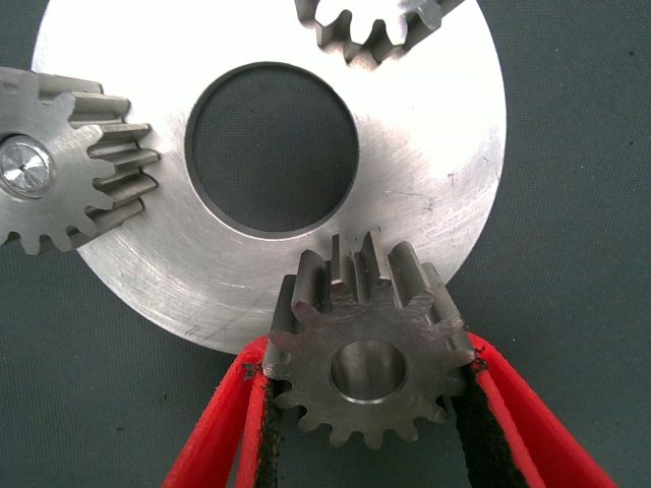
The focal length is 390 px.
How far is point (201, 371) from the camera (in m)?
0.149
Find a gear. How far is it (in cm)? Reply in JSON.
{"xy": [73, 182], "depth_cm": 9.2}
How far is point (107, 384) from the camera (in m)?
0.152
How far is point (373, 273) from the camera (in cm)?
7.6
